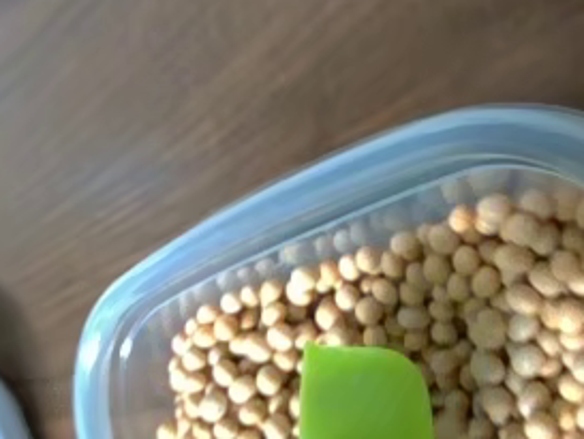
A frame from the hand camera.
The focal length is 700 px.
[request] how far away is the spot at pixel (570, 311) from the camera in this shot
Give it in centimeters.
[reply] Somewhere near 12.9 cm.
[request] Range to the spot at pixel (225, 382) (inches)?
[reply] Around 6.9 in.
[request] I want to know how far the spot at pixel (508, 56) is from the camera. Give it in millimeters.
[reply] Around 184 mm.
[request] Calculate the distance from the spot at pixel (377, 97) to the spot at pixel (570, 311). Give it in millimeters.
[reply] roughly 100 mm
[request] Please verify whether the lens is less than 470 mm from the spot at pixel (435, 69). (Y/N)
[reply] Y
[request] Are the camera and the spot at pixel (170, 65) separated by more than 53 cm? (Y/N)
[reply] N
